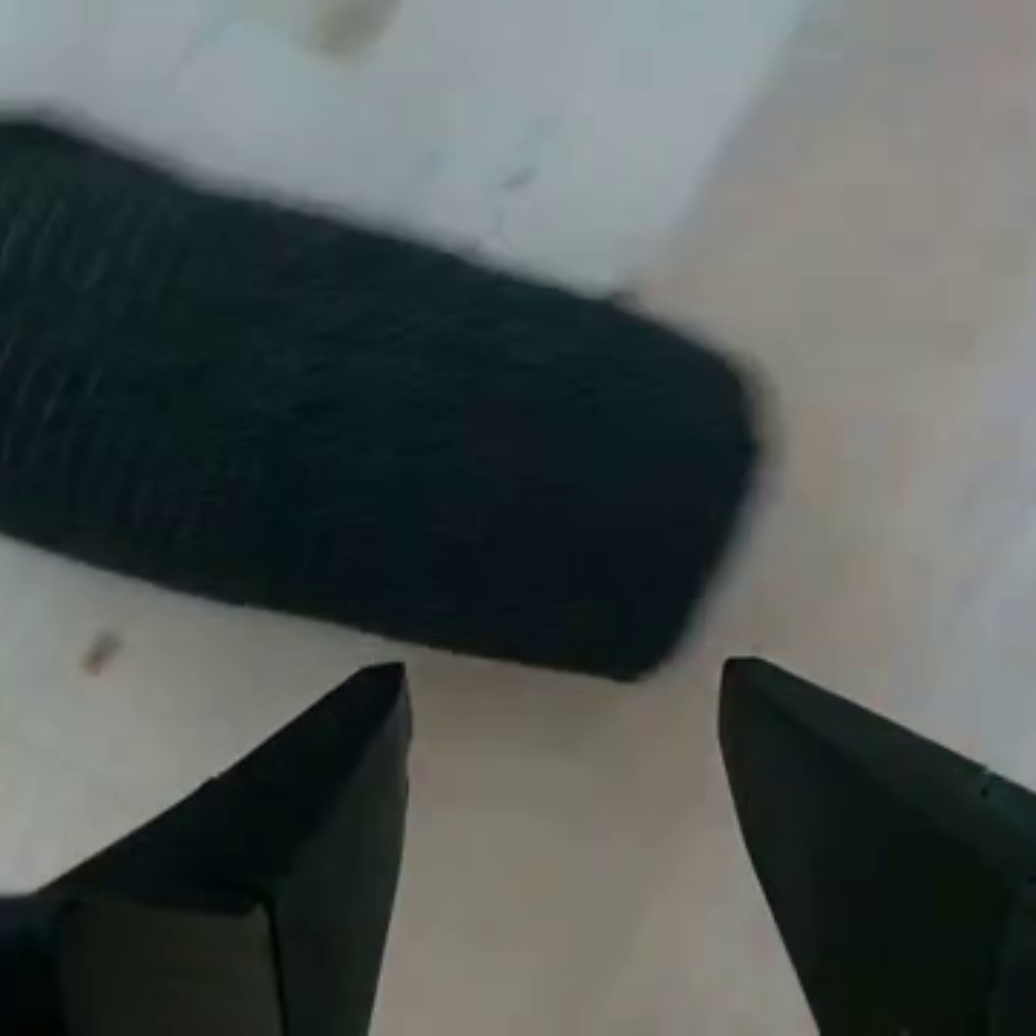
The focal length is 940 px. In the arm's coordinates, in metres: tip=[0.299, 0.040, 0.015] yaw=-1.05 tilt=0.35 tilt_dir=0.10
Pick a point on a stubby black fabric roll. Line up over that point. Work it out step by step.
Stubby black fabric roll: at (231, 433)
Where the gripper would land: (547, 673)
Error right in the picture ≈ -0.038 m
Error up in the picture ≈ 0.030 m
Picture right, in the arm's axes = (cos(yaw), sin(yaw)) = (cos(-1.05), sin(-1.05)) = (0.498, -0.867)
Picture up, in the arm's axes = (-sin(yaw), cos(yaw)) = (0.867, 0.498)
Move = error right × picture right + error up × picture up = -0.038 × (0.498, -0.867) + 0.030 × (0.867, 0.498) = (0.007, 0.048) m
Goal = tip + move = (0.299, 0.040) + (0.007, 0.048) = (0.306, 0.088) m
Distance to move = √(0.007² + 0.048²) = 0.049 m
Lined up to begin with (within 0.02 m)? 0.049 ≥ 0.02, so no
